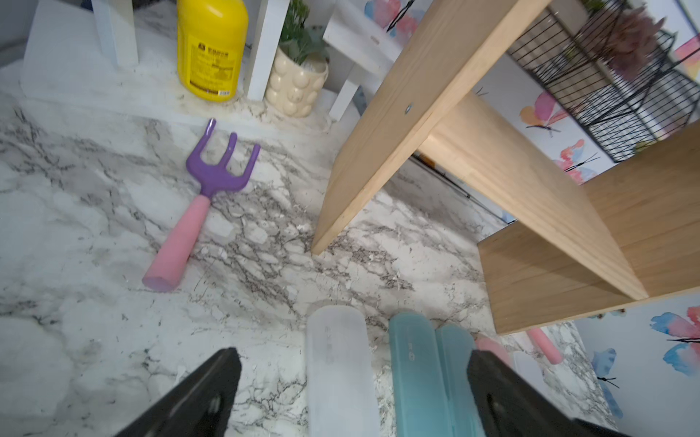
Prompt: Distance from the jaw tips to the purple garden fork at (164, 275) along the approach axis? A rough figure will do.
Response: around 11 cm

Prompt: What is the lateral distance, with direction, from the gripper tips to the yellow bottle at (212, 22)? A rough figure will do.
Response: left by 16 cm

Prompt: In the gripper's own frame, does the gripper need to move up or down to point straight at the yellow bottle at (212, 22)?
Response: up

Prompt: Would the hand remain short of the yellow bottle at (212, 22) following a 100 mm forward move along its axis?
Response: yes

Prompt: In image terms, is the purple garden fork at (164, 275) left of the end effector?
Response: yes

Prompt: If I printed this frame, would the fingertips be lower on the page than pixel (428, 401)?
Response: no

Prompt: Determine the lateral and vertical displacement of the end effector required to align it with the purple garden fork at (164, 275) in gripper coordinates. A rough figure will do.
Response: left by 17 cm; down by 5 cm

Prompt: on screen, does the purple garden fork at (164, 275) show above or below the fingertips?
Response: above

